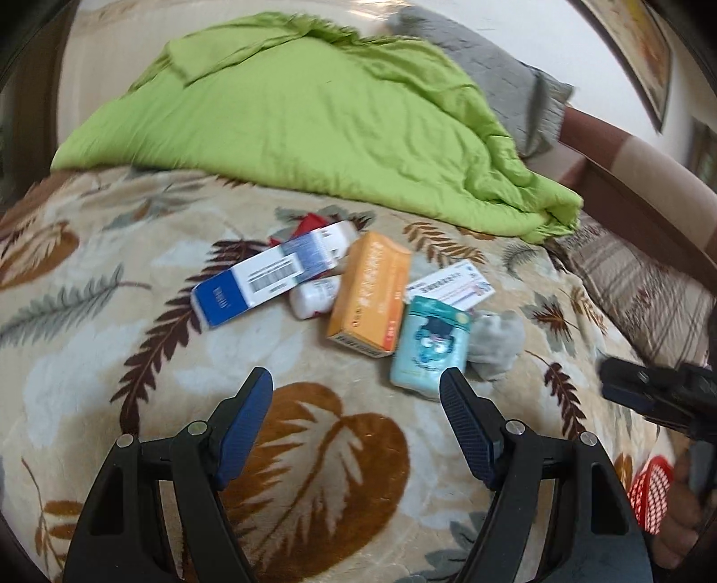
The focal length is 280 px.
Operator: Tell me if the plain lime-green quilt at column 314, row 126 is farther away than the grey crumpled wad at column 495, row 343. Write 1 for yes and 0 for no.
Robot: 1
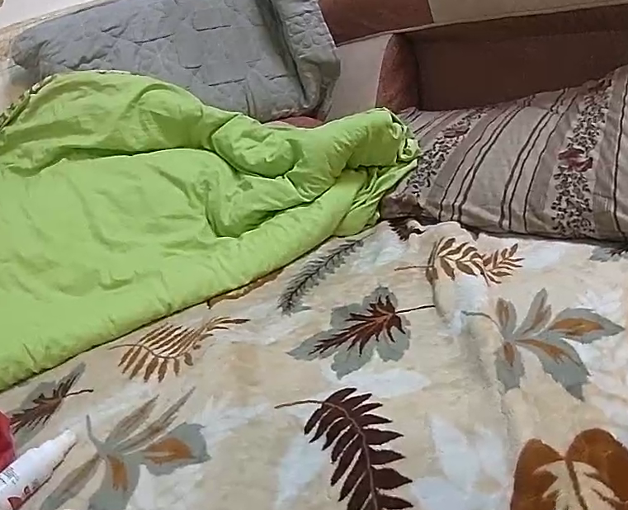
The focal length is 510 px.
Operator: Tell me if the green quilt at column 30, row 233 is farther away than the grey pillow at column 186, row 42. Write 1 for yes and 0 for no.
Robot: 0
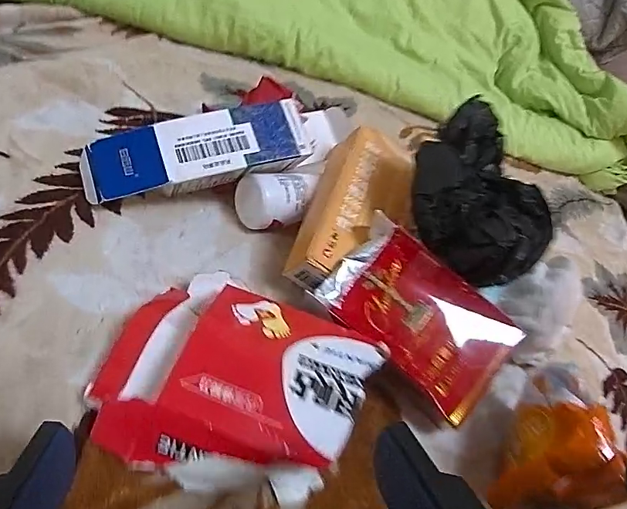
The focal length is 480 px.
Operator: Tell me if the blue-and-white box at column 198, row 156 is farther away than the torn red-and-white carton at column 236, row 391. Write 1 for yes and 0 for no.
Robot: 1
